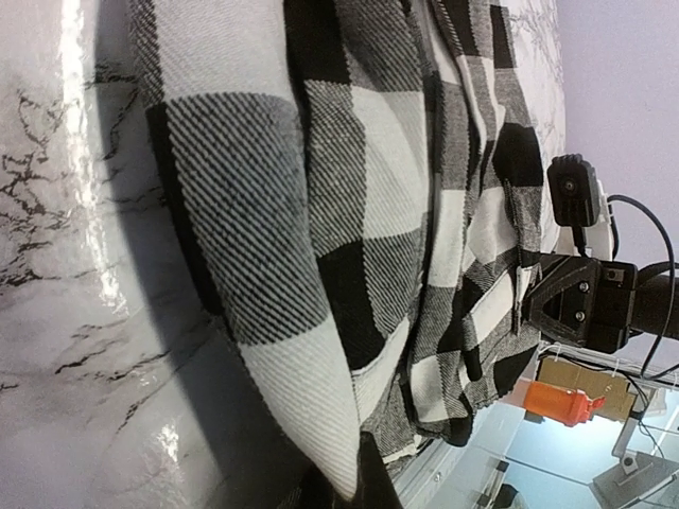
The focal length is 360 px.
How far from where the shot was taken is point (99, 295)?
6.6 cm

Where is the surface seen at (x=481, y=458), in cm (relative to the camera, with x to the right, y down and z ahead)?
(20.3, 29.6, 45.7)

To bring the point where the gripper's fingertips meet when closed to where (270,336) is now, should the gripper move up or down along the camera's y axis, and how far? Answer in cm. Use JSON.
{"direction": "up", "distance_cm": 4.0}

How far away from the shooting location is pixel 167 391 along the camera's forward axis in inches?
3.21

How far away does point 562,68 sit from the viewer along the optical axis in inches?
21.41

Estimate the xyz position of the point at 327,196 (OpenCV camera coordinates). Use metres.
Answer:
(-0.004, -0.014, 0.077)

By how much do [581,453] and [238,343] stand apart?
3.54 metres

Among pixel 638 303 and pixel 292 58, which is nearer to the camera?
pixel 292 58

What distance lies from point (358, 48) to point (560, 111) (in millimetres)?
607

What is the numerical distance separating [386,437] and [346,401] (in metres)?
0.09

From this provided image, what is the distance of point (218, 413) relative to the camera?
0.10 m

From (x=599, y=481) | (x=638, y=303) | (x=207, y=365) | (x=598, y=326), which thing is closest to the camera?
(x=207, y=365)

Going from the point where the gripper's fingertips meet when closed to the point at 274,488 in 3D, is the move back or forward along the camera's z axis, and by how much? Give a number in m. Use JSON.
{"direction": "forward", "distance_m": 0.026}

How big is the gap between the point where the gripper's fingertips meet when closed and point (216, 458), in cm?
4.3

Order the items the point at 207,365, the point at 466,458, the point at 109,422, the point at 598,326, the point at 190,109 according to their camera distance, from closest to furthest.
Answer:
the point at 190,109, the point at 109,422, the point at 207,365, the point at 598,326, the point at 466,458

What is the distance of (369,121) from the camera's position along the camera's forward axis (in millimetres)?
78

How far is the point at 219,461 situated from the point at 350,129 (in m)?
0.10

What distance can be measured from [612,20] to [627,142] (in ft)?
0.82

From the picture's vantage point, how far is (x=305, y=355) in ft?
0.21

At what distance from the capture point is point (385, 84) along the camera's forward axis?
7.9 cm

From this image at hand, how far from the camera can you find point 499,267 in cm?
17.1

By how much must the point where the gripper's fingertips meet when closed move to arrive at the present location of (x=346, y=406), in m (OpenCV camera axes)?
(-0.001, -0.022, -0.021)

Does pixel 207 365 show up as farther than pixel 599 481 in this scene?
No

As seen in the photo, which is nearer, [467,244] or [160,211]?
[160,211]

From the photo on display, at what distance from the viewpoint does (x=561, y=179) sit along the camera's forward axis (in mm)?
226

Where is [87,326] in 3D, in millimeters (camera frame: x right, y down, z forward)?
(-57, 14, 64)
